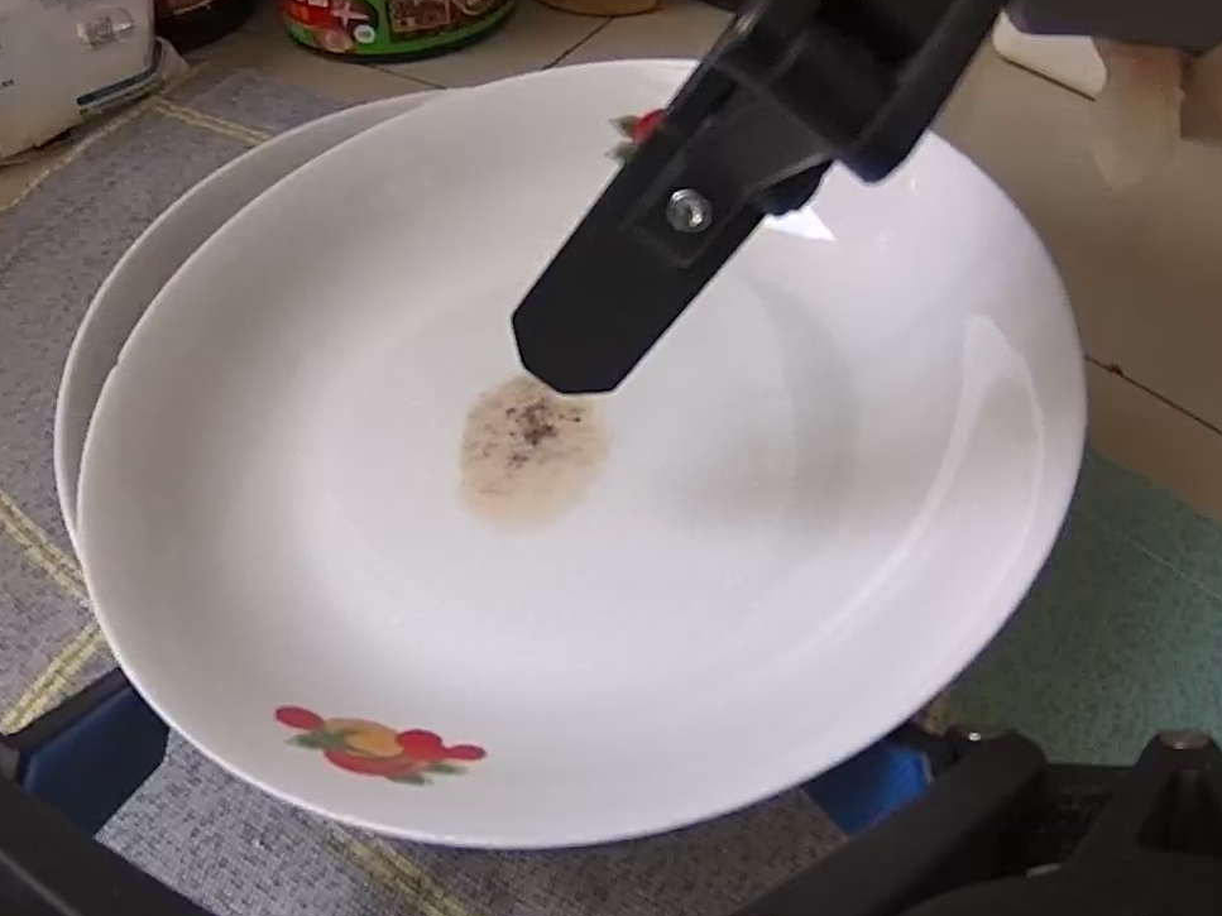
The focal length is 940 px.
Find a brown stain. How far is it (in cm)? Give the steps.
Pixel: (531, 451)
Opposite edges: (463, 432), (594, 478)
Size in pixels = √((594 − 463)² + (478 − 432)²) = 139 px
Physical size ≈ 2.7 cm
Distance = focal length × physical size / size in pixels = 940 × 2.7 / 139 = 18.3 cm
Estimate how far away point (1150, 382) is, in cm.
22.3
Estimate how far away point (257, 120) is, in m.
0.312
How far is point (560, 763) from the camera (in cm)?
12.5
